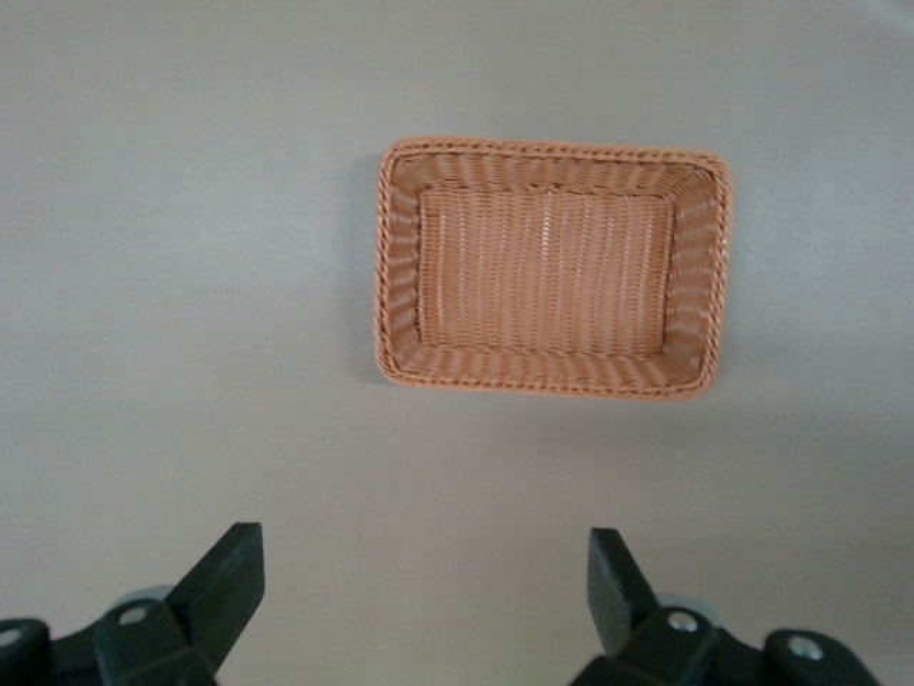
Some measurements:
**What distance separates the woven brown basket near (x=547, y=267) from the camera?**
60 centimeters, roughly.

**Could you tell me the width of the woven brown basket near (x=547, y=267)?**
The woven brown basket near (x=547, y=267): about 24 centimeters.

**How far does the woven brown basket near (x=547, y=267) extend at its longest?**
34 centimeters.

